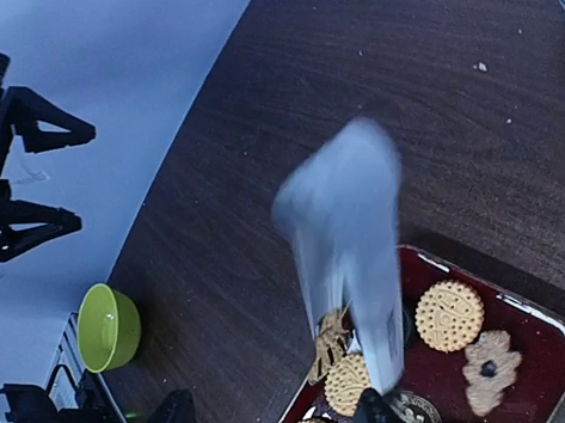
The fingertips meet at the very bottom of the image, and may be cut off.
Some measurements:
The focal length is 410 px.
Q1. Which way is the red tray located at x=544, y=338, left or right of the gripper jaws?
A1. right

Q2. What forward advance puts the fingertips level with the red tray?
A2. 8.6 centimetres along the approach axis.

